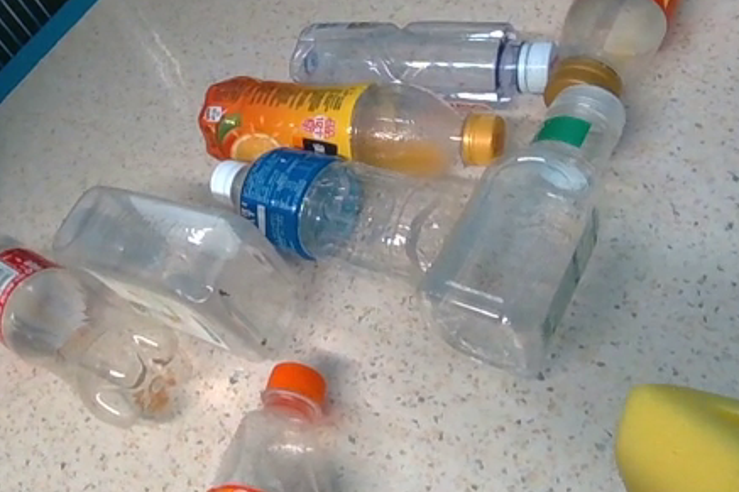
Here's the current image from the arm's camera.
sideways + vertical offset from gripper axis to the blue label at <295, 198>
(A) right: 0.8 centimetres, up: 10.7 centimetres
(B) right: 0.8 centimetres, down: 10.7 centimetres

B

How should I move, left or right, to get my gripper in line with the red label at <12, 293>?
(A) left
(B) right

A

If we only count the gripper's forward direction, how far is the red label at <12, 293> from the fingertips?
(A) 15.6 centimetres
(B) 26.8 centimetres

B

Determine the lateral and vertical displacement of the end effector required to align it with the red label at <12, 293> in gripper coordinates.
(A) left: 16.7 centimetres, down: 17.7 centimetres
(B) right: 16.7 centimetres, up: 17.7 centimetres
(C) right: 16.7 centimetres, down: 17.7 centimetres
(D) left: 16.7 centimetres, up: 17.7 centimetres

A

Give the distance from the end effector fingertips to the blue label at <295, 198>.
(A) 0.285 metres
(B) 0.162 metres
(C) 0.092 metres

A

